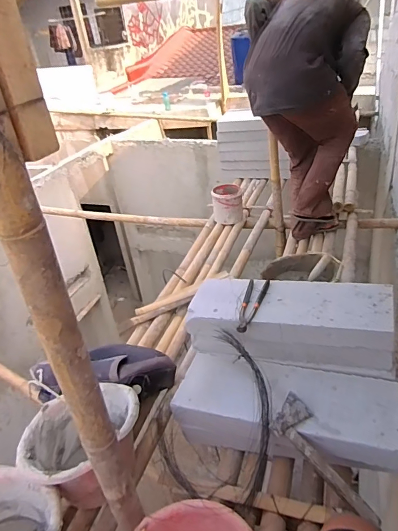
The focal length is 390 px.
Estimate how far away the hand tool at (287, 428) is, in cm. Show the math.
Edge pixels: (276, 415), (380, 520)
Physical size parallel to the image plane ≈ 35.6 cm
Size in pixels = √((380 − 276)² + (520 − 415)²) = 148 px
Distance from the camera = focal length × physical size ÷ size in pixels = 390 × 35.6 ÷ 148 = 93.8 cm
